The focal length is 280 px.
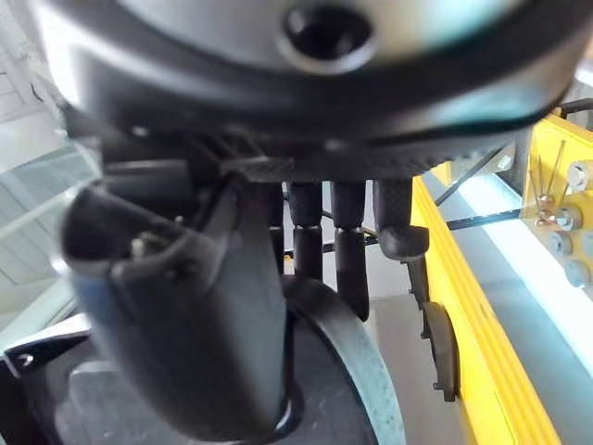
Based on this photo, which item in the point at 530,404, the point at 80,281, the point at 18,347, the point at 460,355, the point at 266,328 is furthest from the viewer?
the point at 460,355

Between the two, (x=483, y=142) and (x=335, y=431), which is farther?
(x=335, y=431)

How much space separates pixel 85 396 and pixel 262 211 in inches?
4.54

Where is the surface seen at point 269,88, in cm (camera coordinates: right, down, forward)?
(-0.5, -2.2, 4.4)

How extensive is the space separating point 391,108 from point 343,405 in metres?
0.086

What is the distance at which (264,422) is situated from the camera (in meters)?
0.069

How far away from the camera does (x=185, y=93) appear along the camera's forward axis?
0.140ft

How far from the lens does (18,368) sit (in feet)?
0.416

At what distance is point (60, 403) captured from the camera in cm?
12.1

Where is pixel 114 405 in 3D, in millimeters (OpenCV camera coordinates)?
(-72, 68, 107)

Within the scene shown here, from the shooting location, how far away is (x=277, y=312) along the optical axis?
0.071 metres

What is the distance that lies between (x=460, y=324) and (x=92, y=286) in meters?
0.561

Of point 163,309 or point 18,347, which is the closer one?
point 163,309

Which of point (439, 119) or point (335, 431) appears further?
point (335, 431)

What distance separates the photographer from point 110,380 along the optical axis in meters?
0.105

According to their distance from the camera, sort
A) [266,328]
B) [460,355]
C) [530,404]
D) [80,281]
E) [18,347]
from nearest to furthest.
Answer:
[80,281], [266,328], [18,347], [530,404], [460,355]

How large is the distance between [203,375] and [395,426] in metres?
0.081

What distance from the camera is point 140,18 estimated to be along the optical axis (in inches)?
1.53

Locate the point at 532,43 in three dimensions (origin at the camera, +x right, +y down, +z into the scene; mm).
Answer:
(36, -29, 43)

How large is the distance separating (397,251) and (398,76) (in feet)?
0.307

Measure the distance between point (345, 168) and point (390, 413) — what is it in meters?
0.088

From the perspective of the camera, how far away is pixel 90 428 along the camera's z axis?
0.118 meters

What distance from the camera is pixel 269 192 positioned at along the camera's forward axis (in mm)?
112
